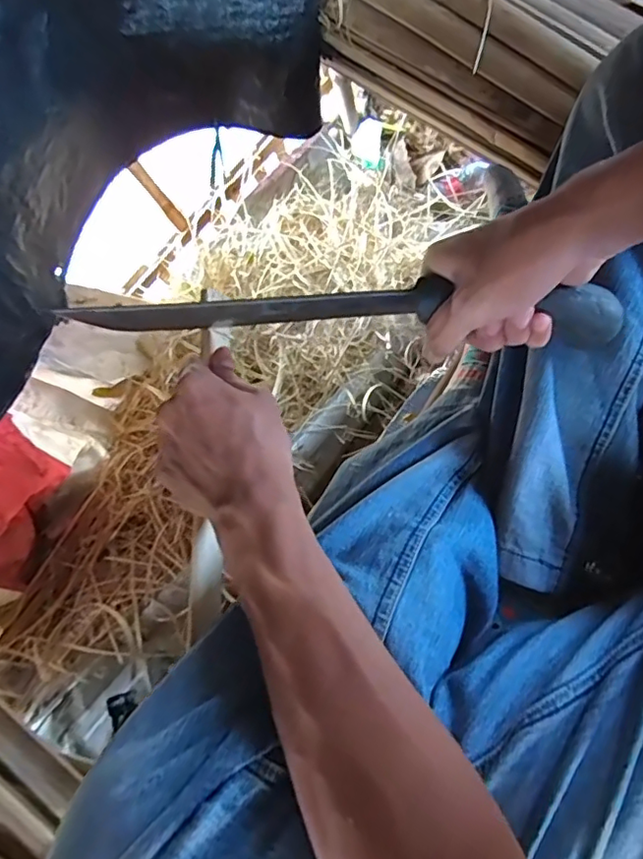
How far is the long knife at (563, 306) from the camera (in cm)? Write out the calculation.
Edge pixels: (60, 309), (622, 327)
Real size across the line of sight ≈ 39.9 cm
Size in the image = √((622 - 60)² + (327 - 309)²) = 562 px
Focal length ≈ 560 px
Distance = focal length × real size / size in the image = 560 × 39.9 / 562 = 39.8 cm
